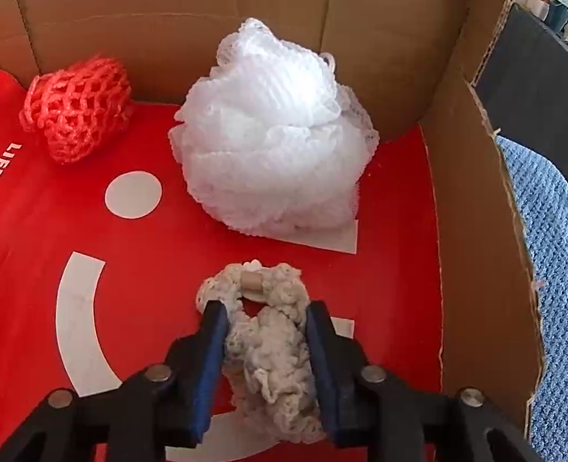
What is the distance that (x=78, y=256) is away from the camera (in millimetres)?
141

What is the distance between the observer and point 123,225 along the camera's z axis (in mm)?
155

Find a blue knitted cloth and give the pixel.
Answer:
[554, 258]

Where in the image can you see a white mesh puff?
[270, 153]

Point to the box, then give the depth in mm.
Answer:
[455,203], 130 mm

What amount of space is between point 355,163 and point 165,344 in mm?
111

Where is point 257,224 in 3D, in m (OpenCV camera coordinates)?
(-0.012, -0.003, 0.145)

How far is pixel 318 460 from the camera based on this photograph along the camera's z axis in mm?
109

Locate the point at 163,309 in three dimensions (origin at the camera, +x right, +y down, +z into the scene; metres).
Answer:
(-0.052, 0.034, 0.136)

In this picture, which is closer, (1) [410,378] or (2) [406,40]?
(1) [410,378]

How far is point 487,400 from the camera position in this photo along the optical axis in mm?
65

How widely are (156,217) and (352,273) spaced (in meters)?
0.101

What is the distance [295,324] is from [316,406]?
0.101 ft

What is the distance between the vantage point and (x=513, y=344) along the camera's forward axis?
73 millimetres

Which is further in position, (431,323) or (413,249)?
(413,249)

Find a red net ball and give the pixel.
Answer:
[77, 116]

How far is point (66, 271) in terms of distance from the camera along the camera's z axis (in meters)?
0.136

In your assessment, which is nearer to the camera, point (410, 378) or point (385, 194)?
point (410, 378)

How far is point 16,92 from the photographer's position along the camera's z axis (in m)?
0.193

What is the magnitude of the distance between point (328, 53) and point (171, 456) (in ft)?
0.665

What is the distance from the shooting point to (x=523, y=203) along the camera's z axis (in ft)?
0.668
